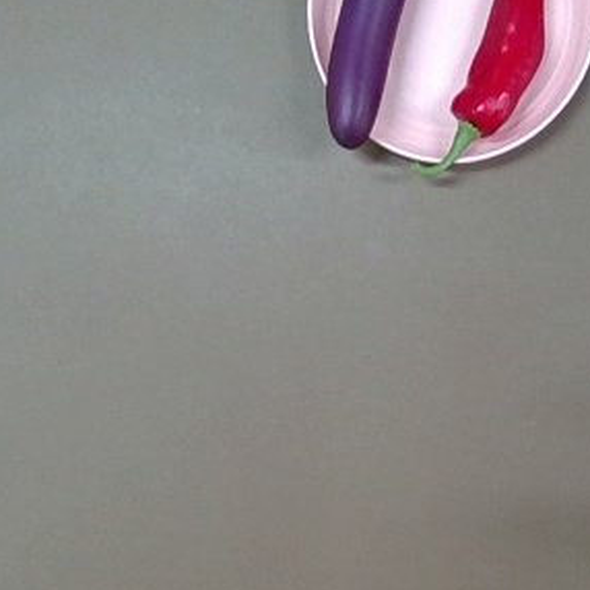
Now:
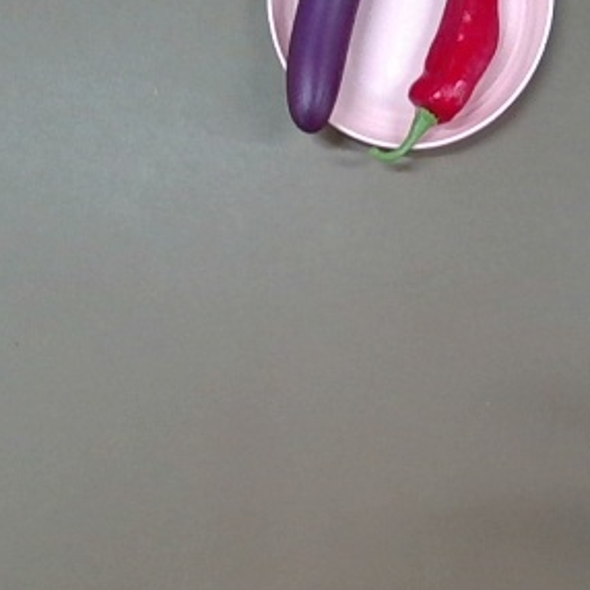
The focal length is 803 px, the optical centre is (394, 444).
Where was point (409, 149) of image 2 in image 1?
[451, 163]
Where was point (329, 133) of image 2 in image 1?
[369, 148]
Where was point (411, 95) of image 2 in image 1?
[453, 109]
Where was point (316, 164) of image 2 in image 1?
[357, 179]
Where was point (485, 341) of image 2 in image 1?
[530, 359]
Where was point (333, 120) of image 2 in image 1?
[374, 135]
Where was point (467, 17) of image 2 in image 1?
[511, 28]
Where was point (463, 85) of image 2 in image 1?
[507, 97]
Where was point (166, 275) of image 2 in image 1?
[206, 293]
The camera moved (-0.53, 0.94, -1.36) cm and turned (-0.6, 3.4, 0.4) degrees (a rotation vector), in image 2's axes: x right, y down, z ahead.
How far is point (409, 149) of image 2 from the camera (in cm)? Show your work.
In image 1: (451, 163)
Lens distortion: small
Without the rotation = (451, 163) rotated by (0.6, -3.4, -0.4) degrees = (401, 154)
Disparity in x = 401 - 409 = -8 px, too small to triangulate
Depth ~ 57.1 cm
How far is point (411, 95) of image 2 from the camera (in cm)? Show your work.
In image 1: (453, 109)
Lens distortion: small
Without the rotation = (453, 109) rotated by (0.6, -3.4, -0.4) degrees = (403, 100)
Disparity in x = 403 - 411 = -8 px, too small to triangulate
Depth ~ 55.7 cm
